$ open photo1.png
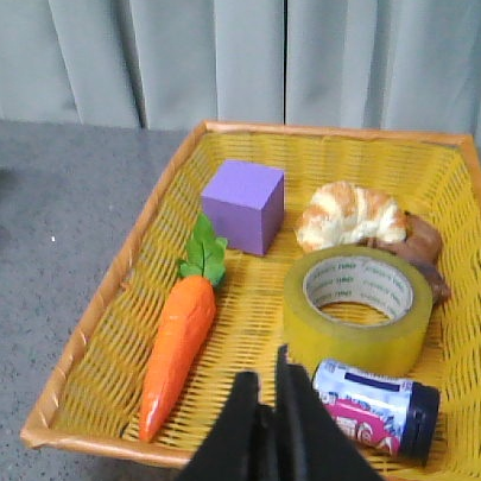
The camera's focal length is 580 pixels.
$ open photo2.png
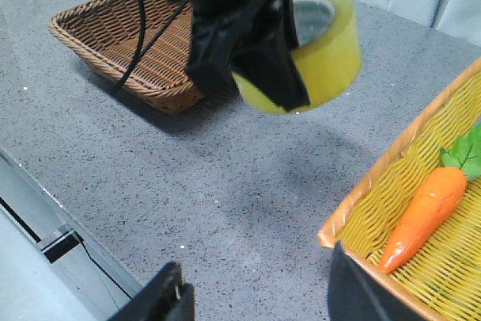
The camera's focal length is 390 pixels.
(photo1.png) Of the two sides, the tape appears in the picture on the right.
